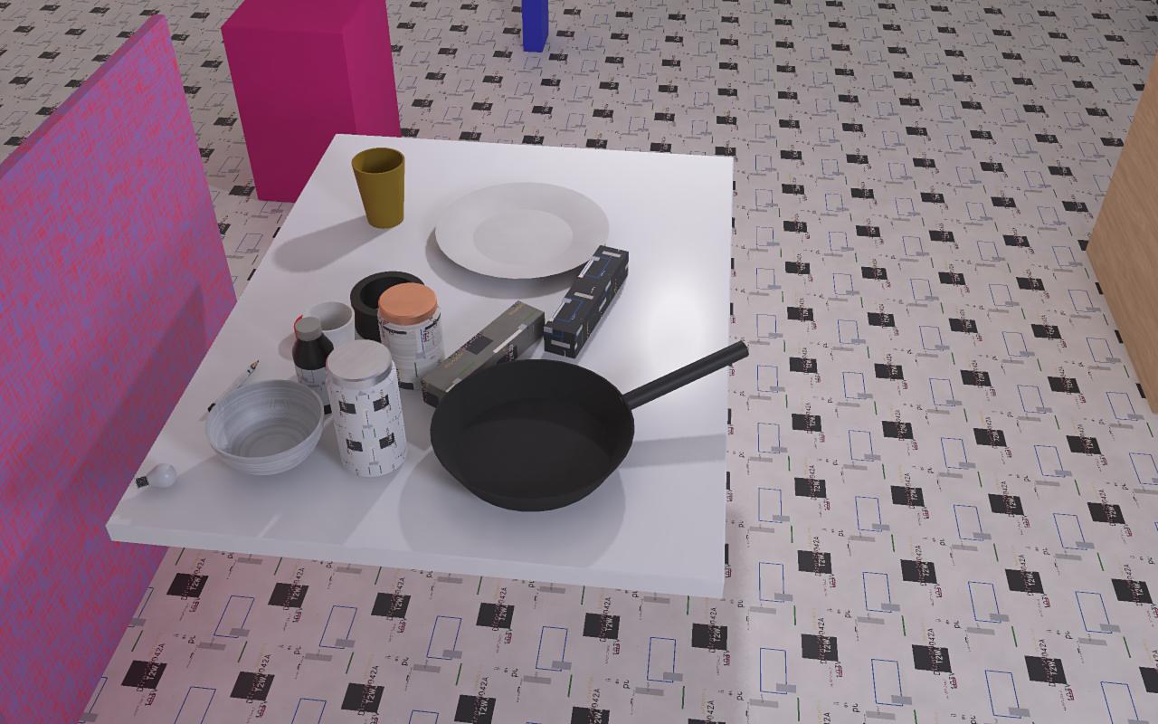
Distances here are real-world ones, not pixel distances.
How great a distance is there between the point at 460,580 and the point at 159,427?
1.933 ft

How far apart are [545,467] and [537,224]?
0.518 metres

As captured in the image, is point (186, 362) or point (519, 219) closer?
point (519, 219)

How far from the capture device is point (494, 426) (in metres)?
1.345

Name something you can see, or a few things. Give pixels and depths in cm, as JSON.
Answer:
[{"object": "box", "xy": [585, 302], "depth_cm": 147.3}]

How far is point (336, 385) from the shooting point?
47.31 inches

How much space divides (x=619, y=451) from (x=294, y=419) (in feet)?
1.309

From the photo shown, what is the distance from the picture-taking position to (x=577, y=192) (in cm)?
172.9

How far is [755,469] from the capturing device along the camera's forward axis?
2.136 meters

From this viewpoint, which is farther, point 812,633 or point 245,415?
point 812,633

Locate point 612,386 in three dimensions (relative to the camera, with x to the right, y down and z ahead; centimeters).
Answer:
(4.1, 3.0, 133.9)

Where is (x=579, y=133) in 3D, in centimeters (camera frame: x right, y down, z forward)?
(0.1, -65.7, 315.8)

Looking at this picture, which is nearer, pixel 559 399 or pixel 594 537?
pixel 594 537

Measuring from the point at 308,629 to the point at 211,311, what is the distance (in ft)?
2.111

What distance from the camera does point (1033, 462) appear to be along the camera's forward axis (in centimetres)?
215.1

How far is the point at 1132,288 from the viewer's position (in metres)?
2.402

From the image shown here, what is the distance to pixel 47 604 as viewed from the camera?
1605 millimetres

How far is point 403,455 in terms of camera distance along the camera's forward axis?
129.1 centimetres
